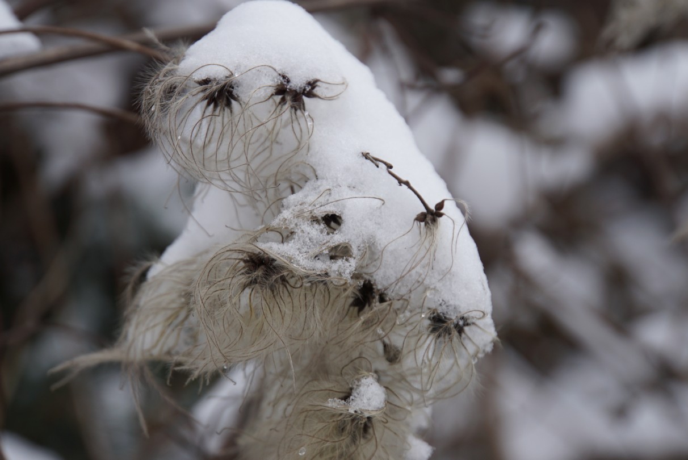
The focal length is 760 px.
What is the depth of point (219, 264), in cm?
17.0
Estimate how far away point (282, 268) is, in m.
0.163
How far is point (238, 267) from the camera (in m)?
0.166
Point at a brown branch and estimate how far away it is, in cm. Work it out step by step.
Position in the image: (428, 210)
Edge pixels: (362, 151), (440, 217)
Span in pixels = √((440 - 362)² + (217 - 151)²) = 102 px
True span ≈ 2.2 cm
Depth = focal length · true span / span in pixels = 760 · 2.2 / 102 = 16.4 cm
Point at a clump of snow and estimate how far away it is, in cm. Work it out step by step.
Position in the image: (363, 397)
Edge pixels: (328, 405), (385, 391)
Span in pixels = √((385 - 328)² + (405 - 391)²) = 59 px
True span ≈ 1.3 cm
Depth = focal length · true span / span in pixels = 760 · 1.3 / 59 = 16.7 cm
